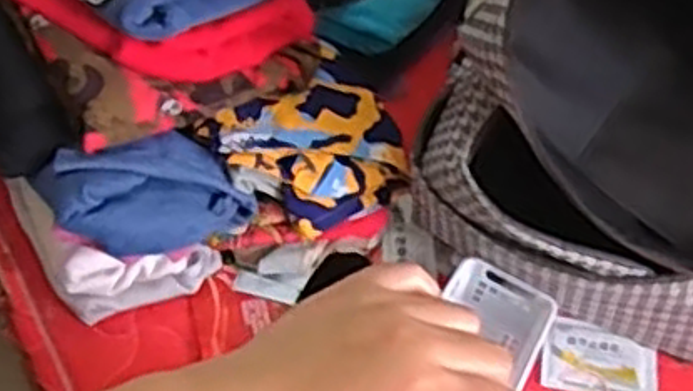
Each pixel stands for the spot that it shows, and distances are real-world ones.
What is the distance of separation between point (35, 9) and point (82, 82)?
0.126 m

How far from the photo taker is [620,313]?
1.146 meters

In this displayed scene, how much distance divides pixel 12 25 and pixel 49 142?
151mm

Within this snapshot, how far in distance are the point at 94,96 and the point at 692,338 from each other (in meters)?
0.746

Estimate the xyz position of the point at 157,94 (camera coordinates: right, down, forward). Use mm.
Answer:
(-219, -118, 1146)

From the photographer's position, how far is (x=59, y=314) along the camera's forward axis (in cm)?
123.7

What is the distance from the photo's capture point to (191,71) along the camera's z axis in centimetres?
116.2

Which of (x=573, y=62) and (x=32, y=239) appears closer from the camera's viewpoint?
(x=573, y=62)

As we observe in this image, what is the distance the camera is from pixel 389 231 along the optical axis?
1.282 m

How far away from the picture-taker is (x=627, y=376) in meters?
1.186

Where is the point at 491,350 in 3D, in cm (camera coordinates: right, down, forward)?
(6.0, 6.2, 41.3)

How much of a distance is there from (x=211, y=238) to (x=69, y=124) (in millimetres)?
215

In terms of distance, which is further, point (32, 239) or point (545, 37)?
point (32, 239)

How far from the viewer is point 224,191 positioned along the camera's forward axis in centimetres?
118.3

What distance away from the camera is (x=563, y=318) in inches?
47.88

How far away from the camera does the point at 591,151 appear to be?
1.155 metres

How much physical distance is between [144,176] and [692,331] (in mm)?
659

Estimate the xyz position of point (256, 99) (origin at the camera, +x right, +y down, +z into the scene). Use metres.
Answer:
(-0.111, -0.119, 1.213)

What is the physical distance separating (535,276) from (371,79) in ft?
1.464

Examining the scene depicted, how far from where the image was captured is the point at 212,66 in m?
1.172
